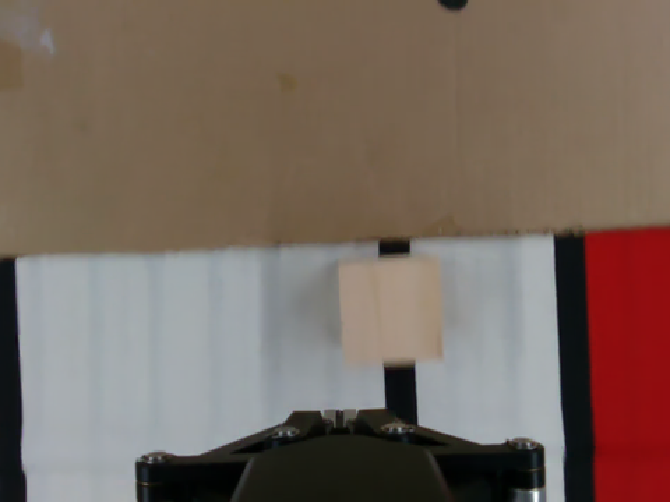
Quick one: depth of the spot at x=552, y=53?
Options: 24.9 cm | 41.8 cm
41.8 cm
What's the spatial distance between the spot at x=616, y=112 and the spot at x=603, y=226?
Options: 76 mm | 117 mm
76 mm
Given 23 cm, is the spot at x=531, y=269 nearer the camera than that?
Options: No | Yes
No
